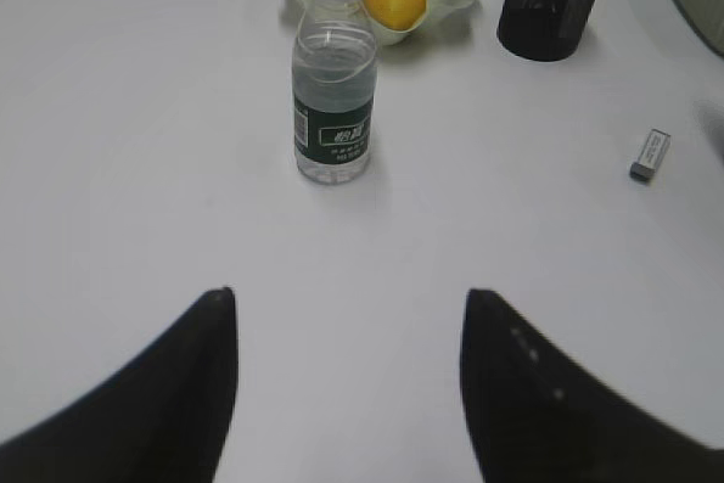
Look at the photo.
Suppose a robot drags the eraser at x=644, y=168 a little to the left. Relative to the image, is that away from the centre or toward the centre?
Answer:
toward the centre
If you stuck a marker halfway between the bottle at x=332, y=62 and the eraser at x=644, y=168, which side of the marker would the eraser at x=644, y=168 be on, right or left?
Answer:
right
